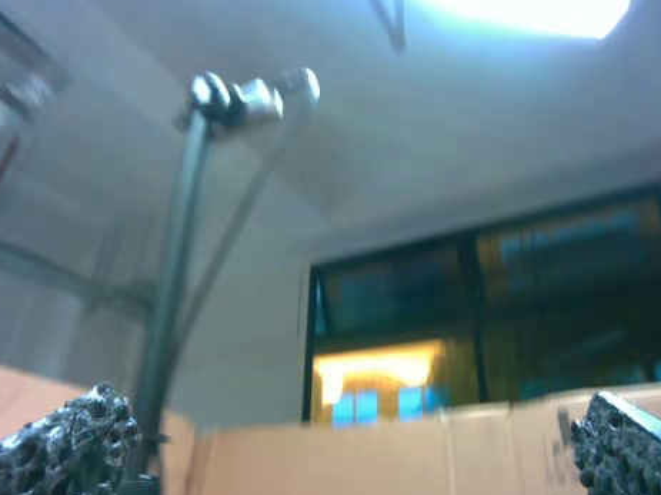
From where the picture was taken, the point at (451, 47) is about 2.1 m away.
From where the picture was taken, the point at (176, 460) is about 1.3 m away.
From where the picture was taken, the point at (593, 303) is about 2.5 m away.
From where the picture was taken, the point at (207, 350) is about 4.1 m away.
From where the picture was taken, the point at (554, 173) is about 2.7 m away.
From where the picture was taken, the point at (303, 281) is about 3.8 m away.
